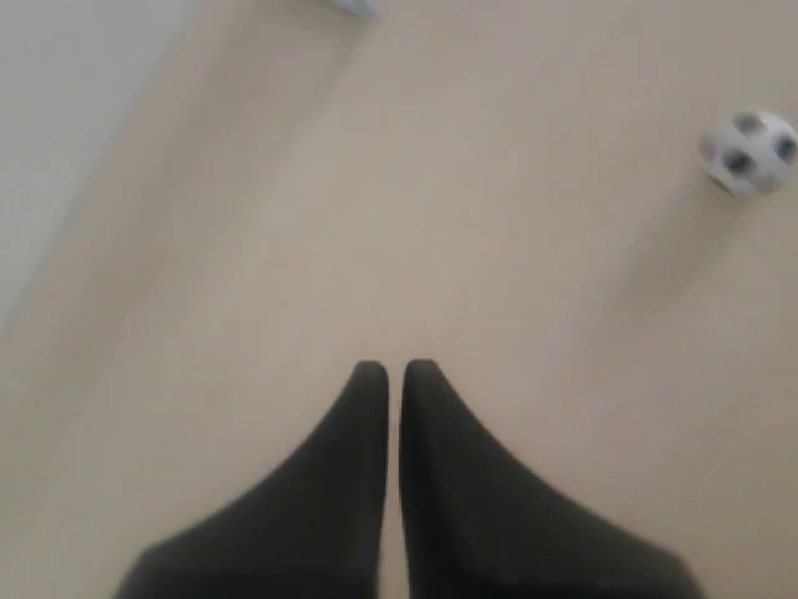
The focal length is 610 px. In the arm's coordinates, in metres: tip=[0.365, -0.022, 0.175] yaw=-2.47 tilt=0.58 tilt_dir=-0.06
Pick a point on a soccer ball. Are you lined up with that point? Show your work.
Soccer ball: pixel (749, 155)
Where the gripper would land: (578, 345)
Offset right in the picture ≈ 0.069 m
Offset up in the picture ≈ 0.080 m
Picture right, in the arm's axes = (cos(yaw), sin(yaw)) = (cos(-2.47), sin(-2.47)) = (-0.783, -0.622)
Picture up, in the arm's axes = (-sin(yaw), cos(yaw)) = (0.622, -0.783)
Move = offset right * picture right + offset up * picture up = 0.069 * (-0.783, -0.622) + 0.080 * (0.622, -0.783) = (-0.004, -0.106) m
New position = tip + move = (0.365, -0.022) + (-0.004, -0.106) = (0.361, -0.128) m
Distance to move = sqrt((-0.004)^2 + (-0.106)^2) = 0.106 m
Lined up (within 0.02 m)? 0.106 >= 0.02, so no
